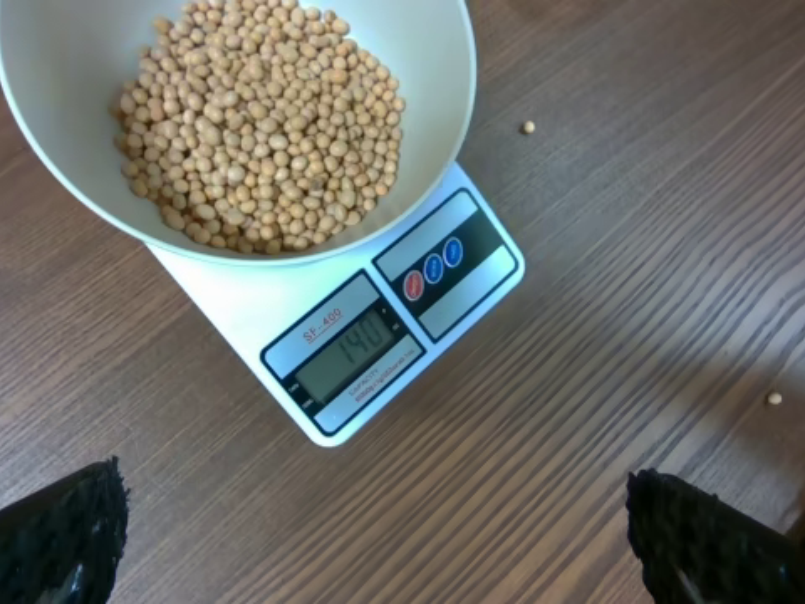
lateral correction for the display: Left 0.5 inches
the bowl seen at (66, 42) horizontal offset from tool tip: Left 4.9 inches
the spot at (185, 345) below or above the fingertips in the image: Above
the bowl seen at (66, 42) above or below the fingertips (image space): Above
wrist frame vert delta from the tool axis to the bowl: Up 2.8 inches
